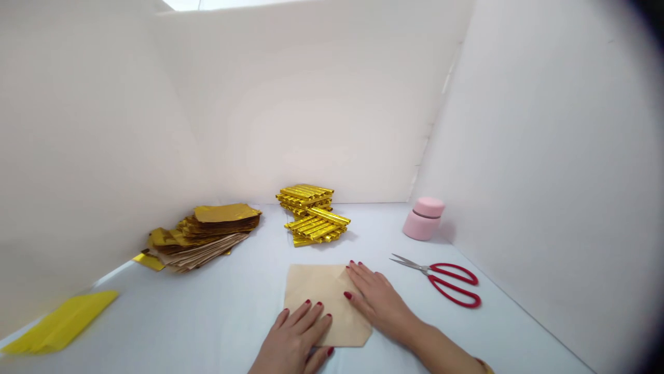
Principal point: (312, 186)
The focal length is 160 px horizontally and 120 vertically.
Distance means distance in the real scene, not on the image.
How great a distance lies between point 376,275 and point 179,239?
497mm

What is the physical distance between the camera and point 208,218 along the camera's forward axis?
1.553ft

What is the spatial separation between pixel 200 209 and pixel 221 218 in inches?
4.28

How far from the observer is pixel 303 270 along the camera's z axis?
1.189 ft

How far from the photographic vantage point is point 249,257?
0.415 metres

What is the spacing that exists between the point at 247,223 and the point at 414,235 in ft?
1.693

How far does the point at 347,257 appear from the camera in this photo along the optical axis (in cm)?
41.5

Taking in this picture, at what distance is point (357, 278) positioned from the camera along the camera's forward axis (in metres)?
0.326

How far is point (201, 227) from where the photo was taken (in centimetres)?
46.0

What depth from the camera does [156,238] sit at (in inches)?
16.15

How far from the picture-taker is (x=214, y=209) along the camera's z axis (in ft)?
1.798

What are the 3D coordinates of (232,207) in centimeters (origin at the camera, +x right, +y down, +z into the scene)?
(-28.9, 9.9, 58.5)

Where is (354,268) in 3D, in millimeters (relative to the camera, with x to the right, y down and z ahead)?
(93, 237, 355)

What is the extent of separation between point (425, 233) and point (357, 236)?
191 mm

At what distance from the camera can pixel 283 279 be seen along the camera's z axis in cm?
35.6

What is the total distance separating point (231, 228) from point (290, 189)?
0.814ft

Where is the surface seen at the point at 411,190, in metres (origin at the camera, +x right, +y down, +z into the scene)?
(0.431, 0.019, 0.700)

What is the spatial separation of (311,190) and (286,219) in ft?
0.556
